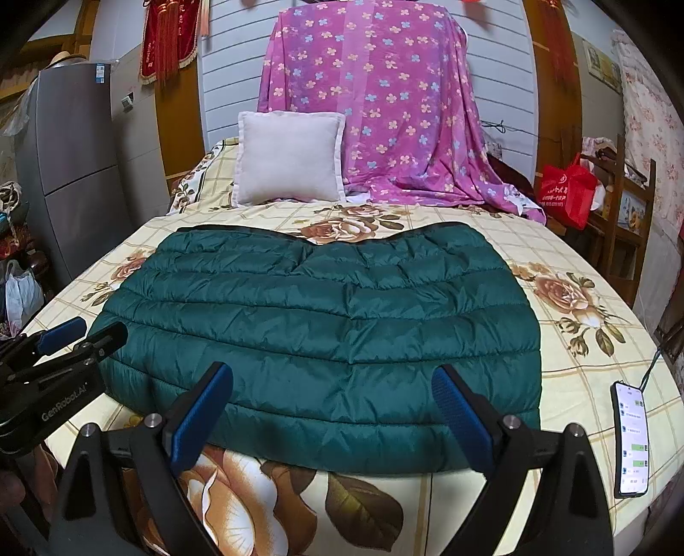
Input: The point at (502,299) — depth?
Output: 18.9 centimetres
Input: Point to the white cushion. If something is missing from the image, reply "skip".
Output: (290,158)
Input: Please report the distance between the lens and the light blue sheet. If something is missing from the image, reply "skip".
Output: skip
